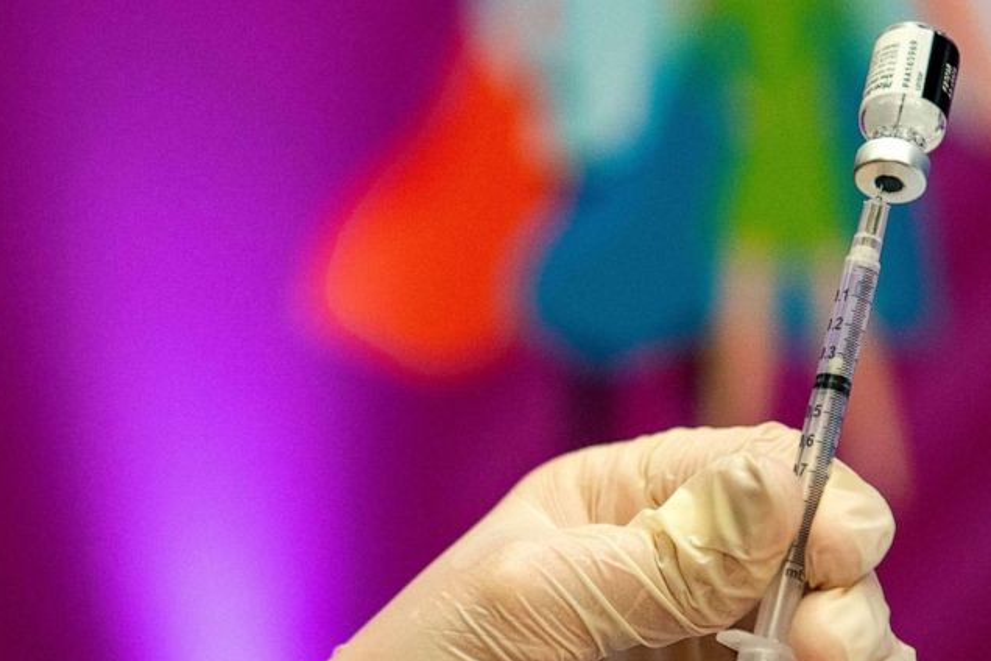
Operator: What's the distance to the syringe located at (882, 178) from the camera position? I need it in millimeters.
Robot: 281 millimeters
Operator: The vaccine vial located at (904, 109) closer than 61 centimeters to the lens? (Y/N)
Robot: Y
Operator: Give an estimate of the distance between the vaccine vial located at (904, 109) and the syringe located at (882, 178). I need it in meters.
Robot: 0.012 meters
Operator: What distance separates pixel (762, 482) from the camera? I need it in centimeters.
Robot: 27.8 centimeters
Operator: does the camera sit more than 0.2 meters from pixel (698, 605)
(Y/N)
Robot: Y
